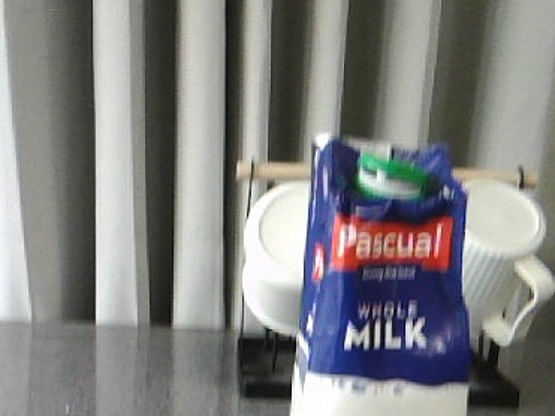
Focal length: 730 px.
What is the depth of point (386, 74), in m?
0.716
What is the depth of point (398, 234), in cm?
29.7
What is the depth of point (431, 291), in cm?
30.3
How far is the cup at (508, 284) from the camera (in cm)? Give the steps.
Real size ≈ 12.2 cm
Edges: (508, 184), (508, 344)
Size in the image = 344 − 184 = 160 px
Distance = focal length × real size / size in the image = 730 × 12.2 / 160 = 55.7 cm
